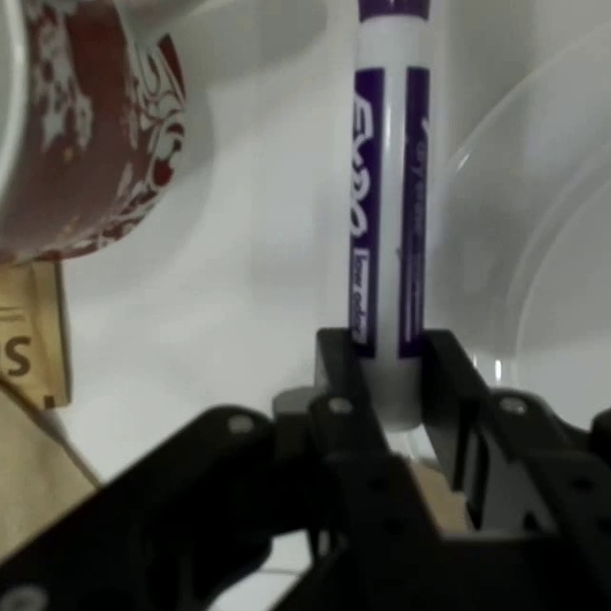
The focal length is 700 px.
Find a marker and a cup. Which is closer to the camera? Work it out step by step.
Marker: pixel (392, 192), depth ≈ 15.3 cm
Cup: pixel (85, 134), depth ≈ 13.2 cm
Comparison: 13.2 < 15.3
Closer: cup
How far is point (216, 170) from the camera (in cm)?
20.3
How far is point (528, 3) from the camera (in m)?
0.180
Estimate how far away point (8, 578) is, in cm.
8.6
